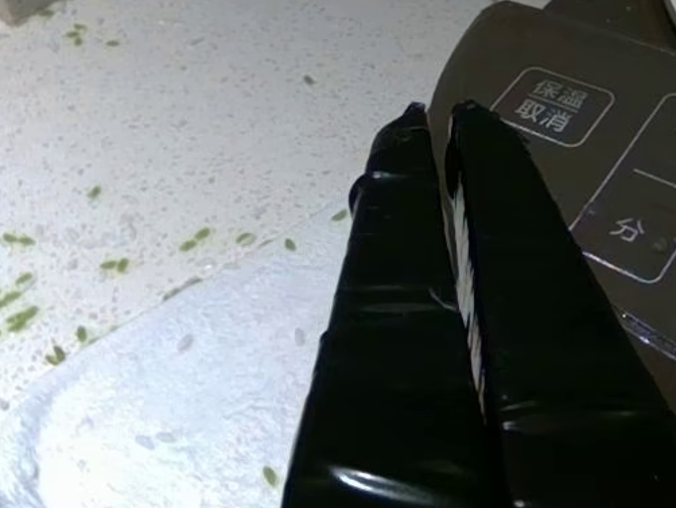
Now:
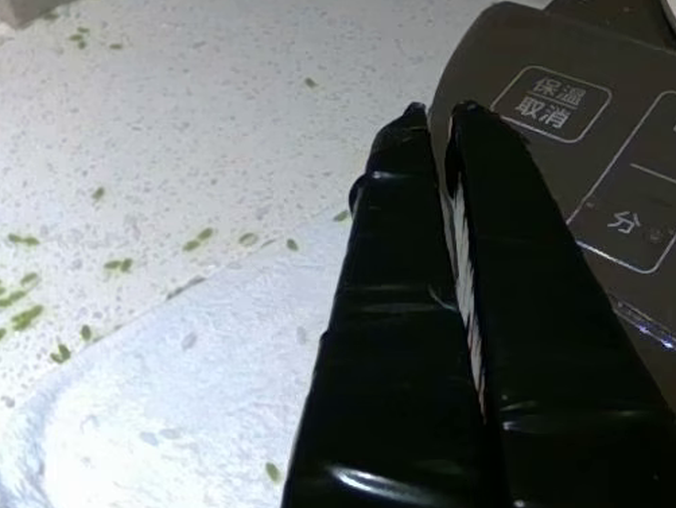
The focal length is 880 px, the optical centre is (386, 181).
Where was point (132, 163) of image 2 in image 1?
[129, 162]
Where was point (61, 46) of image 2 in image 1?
[57, 43]
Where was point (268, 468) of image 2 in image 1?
[266, 472]
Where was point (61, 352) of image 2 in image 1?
[56, 354]
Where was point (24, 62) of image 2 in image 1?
[20, 59]
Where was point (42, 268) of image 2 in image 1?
[37, 269]
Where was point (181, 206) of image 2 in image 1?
[177, 206]
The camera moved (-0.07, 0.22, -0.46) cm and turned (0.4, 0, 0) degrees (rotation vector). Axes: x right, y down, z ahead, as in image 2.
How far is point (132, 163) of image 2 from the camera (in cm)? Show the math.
Same point in image 1: (129, 162)
Lens distortion: small
With the camera's turn undone = (129, 162) rotated by (-0.4, 0, 0) degrees = (129, 168)
Disparity in y = 168 - 163 = 5 px, too small to triangulate
Depth by eye ≈ 47.5 cm
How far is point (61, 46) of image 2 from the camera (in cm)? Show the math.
Same point in image 1: (57, 43)
Lens distortion: small
With the camera's turn undone = (57, 43) rotated by (-0.4, 0, 0) degrees = (57, 49)
Disparity in x = 57 - 61 = -4 px, too small to triangulate
Depth by eye ≈ 55.7 cm
